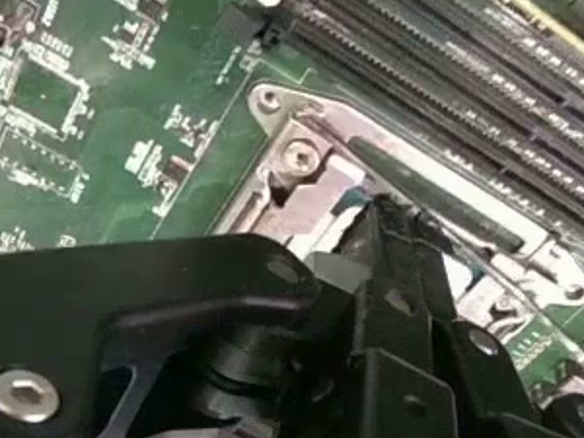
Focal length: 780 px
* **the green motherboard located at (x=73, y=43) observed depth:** 18.2 centimeters
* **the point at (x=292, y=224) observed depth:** 19.2 centimeters
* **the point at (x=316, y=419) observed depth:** 10.0 centimeters
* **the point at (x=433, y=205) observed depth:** 18.9 centimeters
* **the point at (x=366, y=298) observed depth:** 11.5 centimeters
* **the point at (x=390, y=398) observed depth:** 8.8 centimeters
